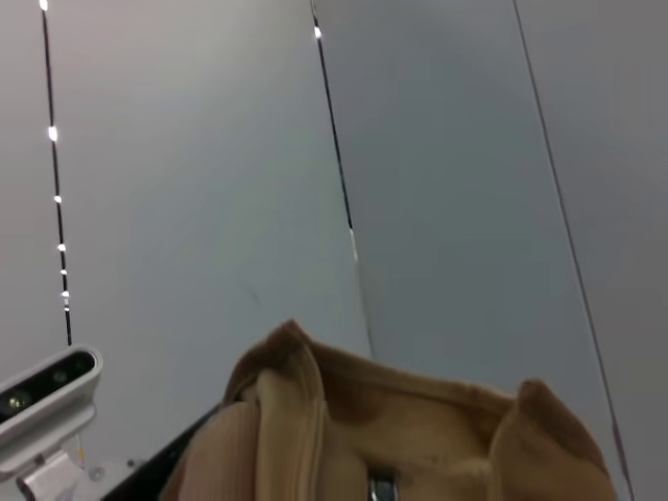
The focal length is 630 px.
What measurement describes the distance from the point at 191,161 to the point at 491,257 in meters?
0.435

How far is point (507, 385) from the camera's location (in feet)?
2.186

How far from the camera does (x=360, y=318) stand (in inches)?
36.12

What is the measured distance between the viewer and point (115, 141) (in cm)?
83.8

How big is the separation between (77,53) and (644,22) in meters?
0.686

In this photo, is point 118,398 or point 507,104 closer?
point 507,104

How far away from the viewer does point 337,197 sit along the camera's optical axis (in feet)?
3.101

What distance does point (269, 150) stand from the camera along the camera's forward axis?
0.919 metres

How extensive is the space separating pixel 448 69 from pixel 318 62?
1.051 feet

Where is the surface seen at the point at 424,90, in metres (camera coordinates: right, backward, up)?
(0.100, -0.763, 0.195)

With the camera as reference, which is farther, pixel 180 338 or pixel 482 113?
pixel 180 338

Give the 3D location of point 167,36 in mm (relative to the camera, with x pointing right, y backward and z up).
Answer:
(-244, -897, 304)

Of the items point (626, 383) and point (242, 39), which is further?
point (242, 39)

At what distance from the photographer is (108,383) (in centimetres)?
77.3

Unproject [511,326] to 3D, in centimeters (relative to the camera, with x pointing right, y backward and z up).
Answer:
(17.7, -65.7, -7.7)

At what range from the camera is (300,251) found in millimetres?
903

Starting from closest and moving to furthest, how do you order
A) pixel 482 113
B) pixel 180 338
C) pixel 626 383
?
pixel 626 383 → pixel 482 113 → pixel 180 338

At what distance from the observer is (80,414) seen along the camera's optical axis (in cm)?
33.0

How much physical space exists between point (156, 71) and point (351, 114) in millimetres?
278

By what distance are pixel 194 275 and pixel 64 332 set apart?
0.558 ft

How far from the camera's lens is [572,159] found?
0.567 m

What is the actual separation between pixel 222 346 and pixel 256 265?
4.68 inches

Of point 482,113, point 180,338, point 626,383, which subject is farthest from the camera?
point 180,338
